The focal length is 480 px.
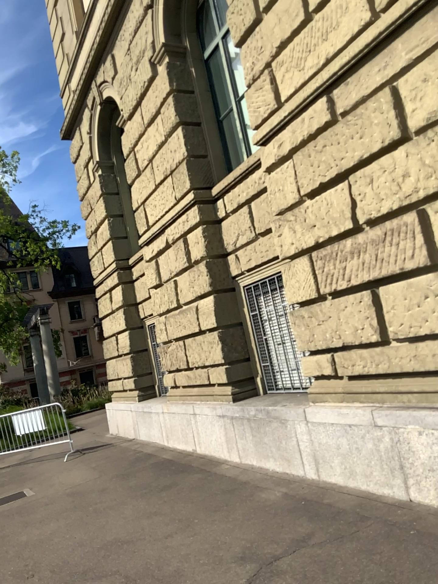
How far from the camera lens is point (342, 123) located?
14.0 ft

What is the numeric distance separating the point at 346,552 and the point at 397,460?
92 centimetres

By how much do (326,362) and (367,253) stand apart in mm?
1205

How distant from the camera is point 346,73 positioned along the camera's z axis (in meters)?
4.26

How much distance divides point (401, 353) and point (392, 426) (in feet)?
1.94

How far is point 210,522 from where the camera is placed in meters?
4.30

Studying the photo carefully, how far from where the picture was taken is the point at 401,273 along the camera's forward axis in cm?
381

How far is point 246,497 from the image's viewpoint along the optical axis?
4664 mm

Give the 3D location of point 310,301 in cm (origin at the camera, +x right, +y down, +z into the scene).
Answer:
(92, 15, 482)

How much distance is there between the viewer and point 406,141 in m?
3.69

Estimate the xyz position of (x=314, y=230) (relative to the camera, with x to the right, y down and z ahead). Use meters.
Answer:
(0.94, -0.54, 4.68)

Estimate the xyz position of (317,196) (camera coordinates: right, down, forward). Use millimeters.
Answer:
(949, -856, 4621)

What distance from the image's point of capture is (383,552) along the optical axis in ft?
10.2

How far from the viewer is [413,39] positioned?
11.7 feet

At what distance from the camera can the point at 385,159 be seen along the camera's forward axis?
386 centimetres
